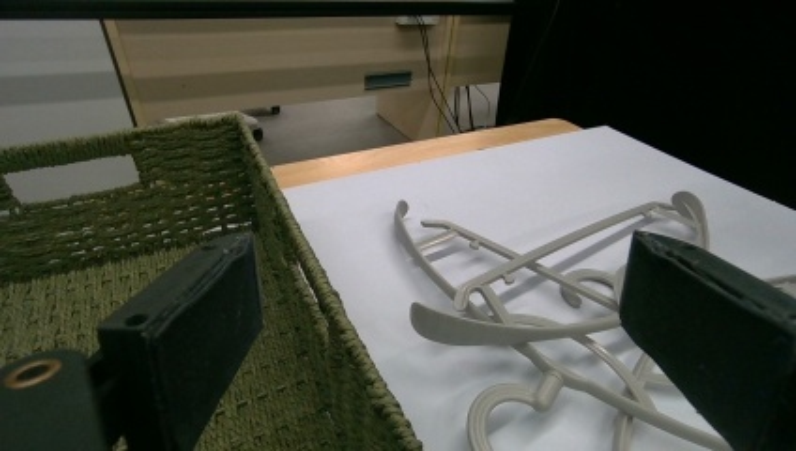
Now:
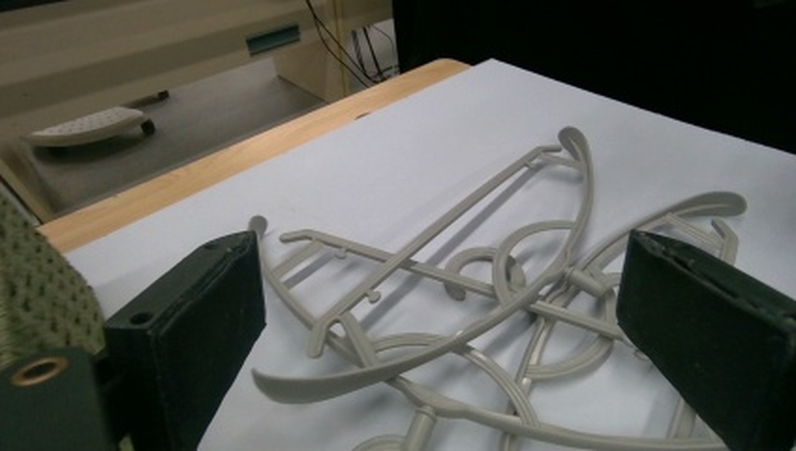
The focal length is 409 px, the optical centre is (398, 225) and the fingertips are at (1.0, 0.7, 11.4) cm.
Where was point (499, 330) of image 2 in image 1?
[616, 336]
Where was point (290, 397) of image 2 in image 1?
[435, 334]
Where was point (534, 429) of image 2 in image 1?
[651, 412]
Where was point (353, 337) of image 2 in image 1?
[494, 303]
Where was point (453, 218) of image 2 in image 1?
[573, 240]
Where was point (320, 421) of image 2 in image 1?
[449, 368]
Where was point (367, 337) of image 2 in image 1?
[504, 307]
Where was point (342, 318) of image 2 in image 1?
[483, 288]
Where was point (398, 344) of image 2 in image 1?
[526, 323]
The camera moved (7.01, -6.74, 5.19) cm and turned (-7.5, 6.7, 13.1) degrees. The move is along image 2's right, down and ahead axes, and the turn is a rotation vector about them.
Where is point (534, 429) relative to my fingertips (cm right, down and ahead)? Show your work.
Match in image 1: (651, 412)
Lens distortion: small
With the camera's turn undone = (651, 412) rotated by (7.5, -6.7, -13.1) degrees = (607, 292)
Parallax in y = 292 - 429 = -137 px
Pixels from centre = 292 - 225 = 67 px
Depth = (focal length * move down - pixels from centre * move ahead) / parallax = (409 * (-6.74) - 67 * 5.19) / (-137) = (-2756.66 - 347.73) / (-137) = -3104.39 / (-137) = 22.7 cm
Right of the camera = (x - centre x) * depth / focal length = (534 - 398) * 22.7 / 409 = 7.5 cm
Down from the camera = (y - centre y) * depth / focal length = (429 - 225) * 22.7 / 409 = 11.3 cm
Offset = (right, down, depth) - fingertips = (7.5, 11.3, 22.7) - (1.0, 0.7, 11.4) = (6.5, 10.6, 11.3) cm
Would the fingertips close on that exact spot? no
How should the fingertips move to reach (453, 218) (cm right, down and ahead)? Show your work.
Match in image 1: (573, 240)
Lens distortion: small
With the camera's turn undone = (573, 240) rotated by (7.5, -6.7, -13.1) degrees = (513, 154)
Parallax in y = 154 - 218 = -64 px
Pixels from centre = 154 - 225 = -71 px
Depth = (focal length * move down - pixels from centre * move ahead) / parallax = (409 * (-6.74) - (-71) * 5.19) / (-64) = (-2756.66 - (-368.49)) / (-64) = -2388.17 / (-64) = 37.3 cm
Right of the camera = (x - centre x) * depth / focal length = (453 - 398) * 37.3 / 409 = 5.0 cm
Down from the camera = (y - centre y) * depth / focal length = (218 - 225) * 37.3 / 409 = -0.6 cm
Offset = (right, down, depth) - fingertips = (5.0, -0.6, 37.3) - (1.0, 0.7, 11.4) = (4.0, -1.3, 25.9) cm
Would the fingertips close on that exact spot? no
